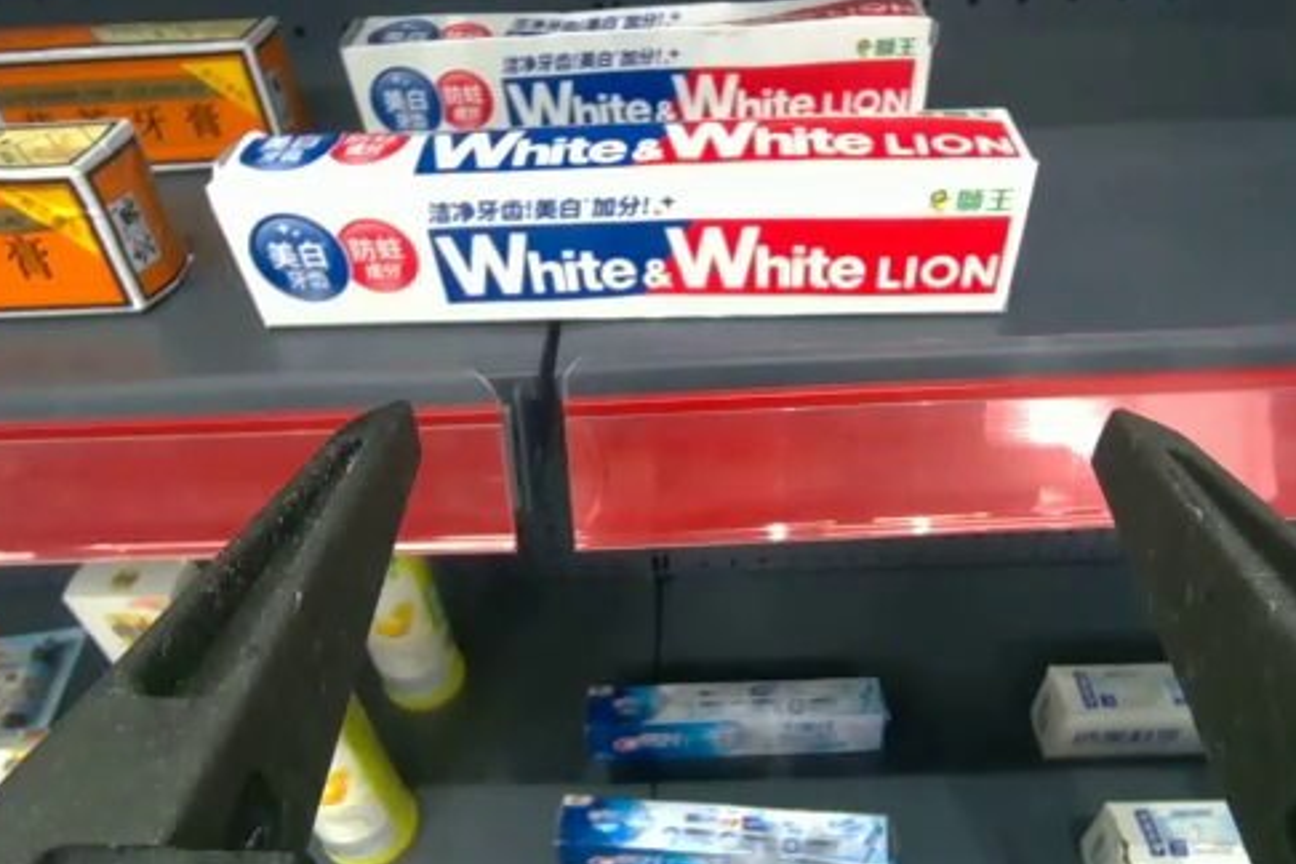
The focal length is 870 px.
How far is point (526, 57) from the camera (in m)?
0.307
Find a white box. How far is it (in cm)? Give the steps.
Position in the image: (622, 236)
Opposite edges: (220, 226), (1028, 211)
Size in pixels = sqrt((1028 - 220)^2 + (226 - 211)^2) = 808 px
Physical size ≈ 20.8 cm
Distance from the camera = focal length * physical size / size in pixels = 870 * 20.8 / 808 = 22.4 cm
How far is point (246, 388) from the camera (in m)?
0.223
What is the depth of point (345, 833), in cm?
52.3
